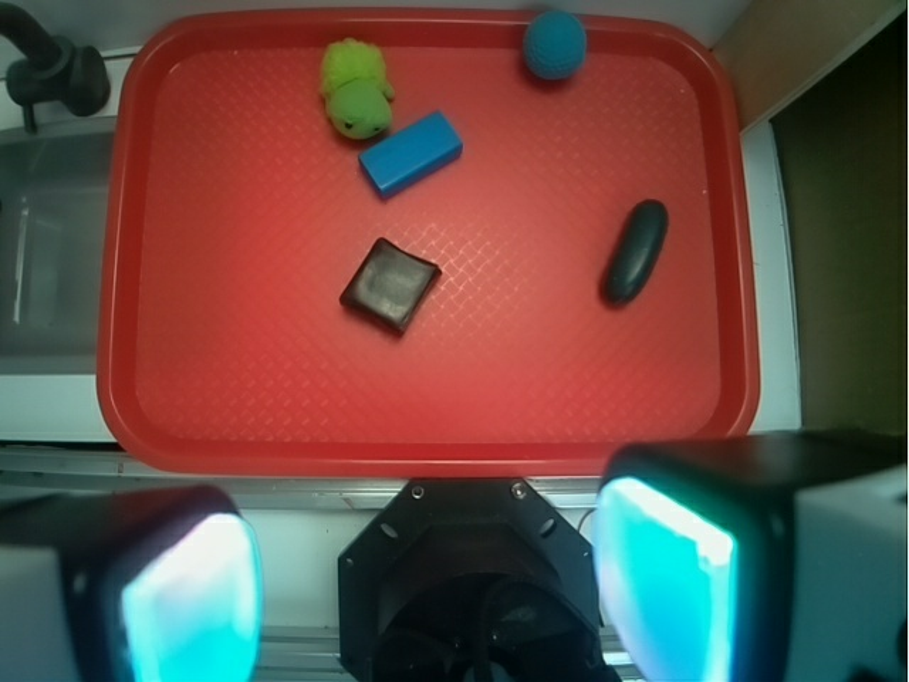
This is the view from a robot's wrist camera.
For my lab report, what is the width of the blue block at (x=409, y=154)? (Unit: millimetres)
About 32 mm.

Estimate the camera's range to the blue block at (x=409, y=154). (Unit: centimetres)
I'd estimate 28.5 cm.

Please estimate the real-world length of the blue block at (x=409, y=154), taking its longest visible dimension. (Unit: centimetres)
6.2 cm, roughly.

